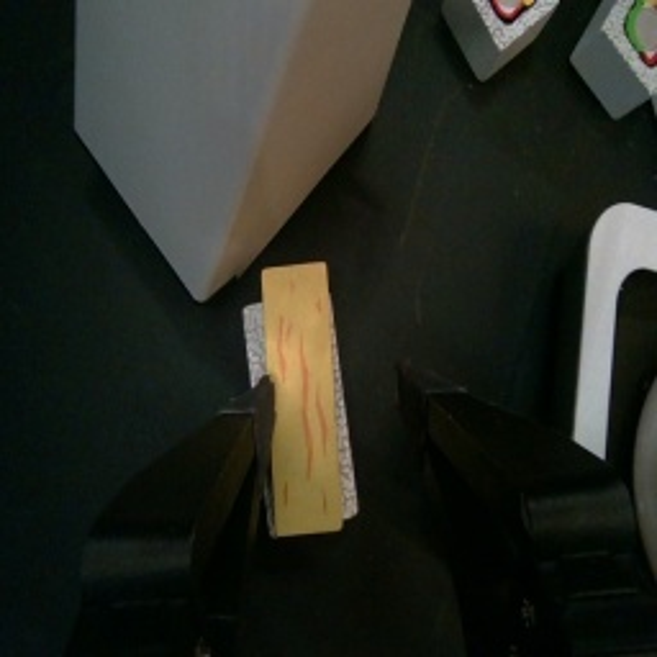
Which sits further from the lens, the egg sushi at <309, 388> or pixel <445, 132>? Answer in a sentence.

It's pixel <445, 132>.

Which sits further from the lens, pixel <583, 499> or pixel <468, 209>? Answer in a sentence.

It's pixel <468, 209>.

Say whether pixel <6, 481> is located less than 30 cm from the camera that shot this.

yes

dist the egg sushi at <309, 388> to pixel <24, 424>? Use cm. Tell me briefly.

Looks like 11.4 cm.

